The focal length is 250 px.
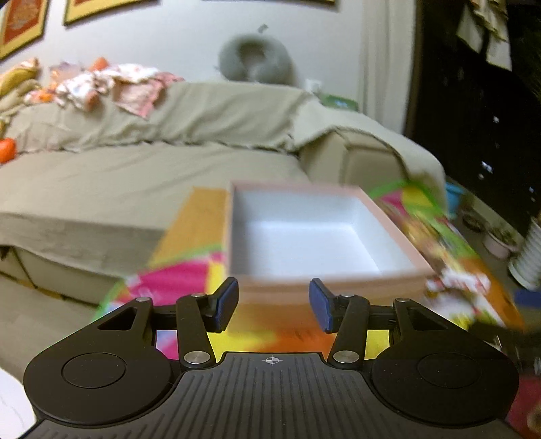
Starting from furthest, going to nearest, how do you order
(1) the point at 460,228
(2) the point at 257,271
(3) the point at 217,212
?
1. (1) the point at 460,228
2. (3) the point at 217,212
3. (2) the point at 257,271

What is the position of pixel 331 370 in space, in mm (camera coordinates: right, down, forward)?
(15, 37, 54)

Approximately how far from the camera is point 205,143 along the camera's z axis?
92.5 centimetres

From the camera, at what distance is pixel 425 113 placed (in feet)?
2.31

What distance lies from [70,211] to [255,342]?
1.933 ft

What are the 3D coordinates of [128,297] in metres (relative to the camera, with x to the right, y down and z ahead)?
(-0.141, 0.073, 0.212)

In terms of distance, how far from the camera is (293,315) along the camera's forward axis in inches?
7.75

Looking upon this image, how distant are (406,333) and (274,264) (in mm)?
229

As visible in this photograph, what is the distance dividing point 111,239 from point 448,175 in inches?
117.52

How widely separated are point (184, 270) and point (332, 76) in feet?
3.85

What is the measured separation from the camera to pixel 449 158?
225.2cm

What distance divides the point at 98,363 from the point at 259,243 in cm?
27.8

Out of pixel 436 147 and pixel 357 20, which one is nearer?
pixel 357 20

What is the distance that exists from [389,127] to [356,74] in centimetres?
49.3

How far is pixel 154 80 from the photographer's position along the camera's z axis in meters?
0.83

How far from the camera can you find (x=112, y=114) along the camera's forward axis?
877 millimetres

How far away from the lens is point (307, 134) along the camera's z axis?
675 mm

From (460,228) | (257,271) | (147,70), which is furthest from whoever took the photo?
(460,228)

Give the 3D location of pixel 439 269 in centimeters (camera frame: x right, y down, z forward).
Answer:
(20.7, 5.7, 26.0)

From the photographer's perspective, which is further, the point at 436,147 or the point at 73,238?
the point at 436,147

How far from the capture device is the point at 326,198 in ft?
1.13

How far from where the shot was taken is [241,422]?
0.125ft
